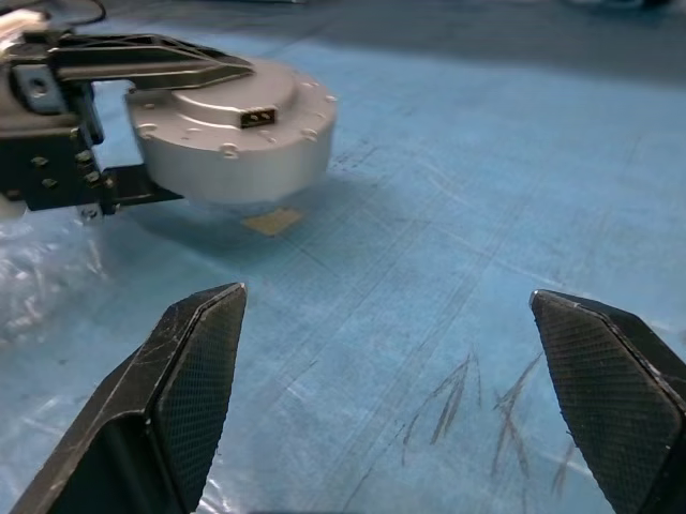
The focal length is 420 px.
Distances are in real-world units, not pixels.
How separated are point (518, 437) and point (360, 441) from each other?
0.051 meters

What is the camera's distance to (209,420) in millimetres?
77

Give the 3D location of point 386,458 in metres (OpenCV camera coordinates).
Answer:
(0.016, 0.064, 0.135)

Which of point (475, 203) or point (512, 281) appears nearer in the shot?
point (512, 281)

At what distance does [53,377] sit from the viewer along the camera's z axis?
0.170m

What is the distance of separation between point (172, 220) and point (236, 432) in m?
0.143

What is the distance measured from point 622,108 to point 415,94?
150 millimetres

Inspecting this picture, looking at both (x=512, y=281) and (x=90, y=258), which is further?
(x=90, y=258)

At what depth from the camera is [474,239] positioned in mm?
211

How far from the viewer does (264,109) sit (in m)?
0.176

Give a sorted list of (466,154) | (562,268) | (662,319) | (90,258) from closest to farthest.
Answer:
1. (662,319)
2. (562,268)
3. (90,258)
4. (466,154)

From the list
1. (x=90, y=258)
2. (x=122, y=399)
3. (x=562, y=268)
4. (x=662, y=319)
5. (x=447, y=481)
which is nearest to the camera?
(x=122, y=399)

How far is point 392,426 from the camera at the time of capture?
0.143 m

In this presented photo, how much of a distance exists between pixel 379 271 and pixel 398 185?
7.4cm

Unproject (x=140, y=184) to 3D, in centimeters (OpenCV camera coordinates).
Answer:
(-9.1, -3.4, 19.7)

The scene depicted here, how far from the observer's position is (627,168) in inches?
9.60

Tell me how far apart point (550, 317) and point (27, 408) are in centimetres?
18.3

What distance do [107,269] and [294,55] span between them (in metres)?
0.344

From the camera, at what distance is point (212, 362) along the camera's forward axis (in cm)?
8.0

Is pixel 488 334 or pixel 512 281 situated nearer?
pixel 488 334

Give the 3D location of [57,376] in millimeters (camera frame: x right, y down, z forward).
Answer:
(-113, 48, 171)

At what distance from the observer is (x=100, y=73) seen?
0.163 meters

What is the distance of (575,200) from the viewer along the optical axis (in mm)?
227
